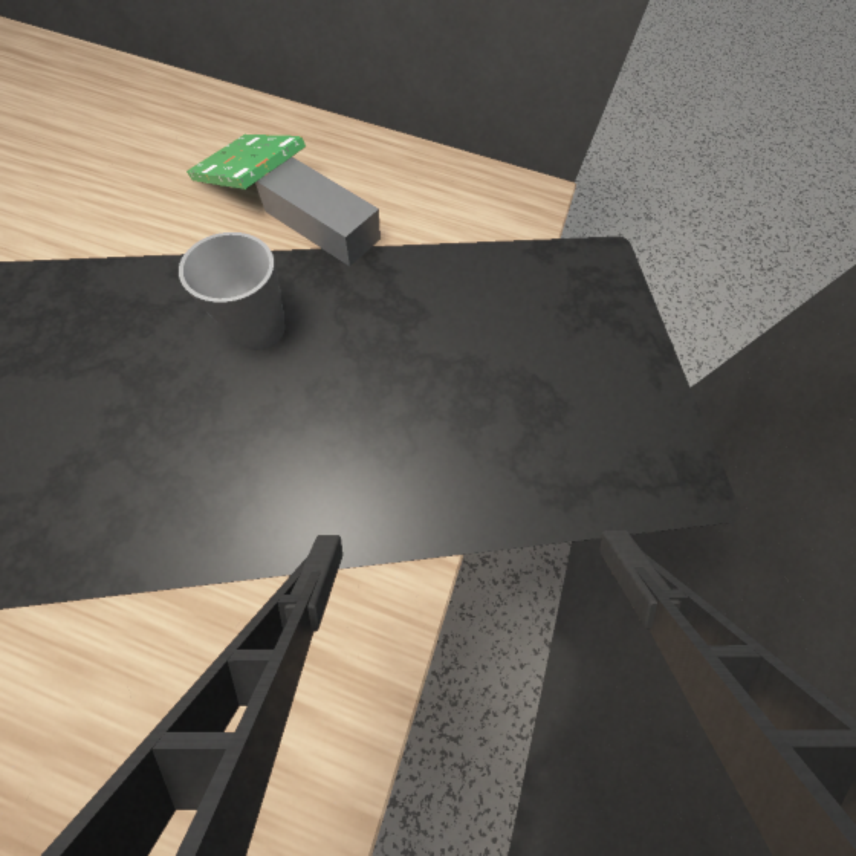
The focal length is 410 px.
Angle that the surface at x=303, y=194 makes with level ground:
0°
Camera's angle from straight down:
23°
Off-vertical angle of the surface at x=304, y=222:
1°
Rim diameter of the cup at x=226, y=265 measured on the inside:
55 millimeters
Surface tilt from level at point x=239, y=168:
20°
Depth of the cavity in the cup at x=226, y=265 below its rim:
67 millimeters
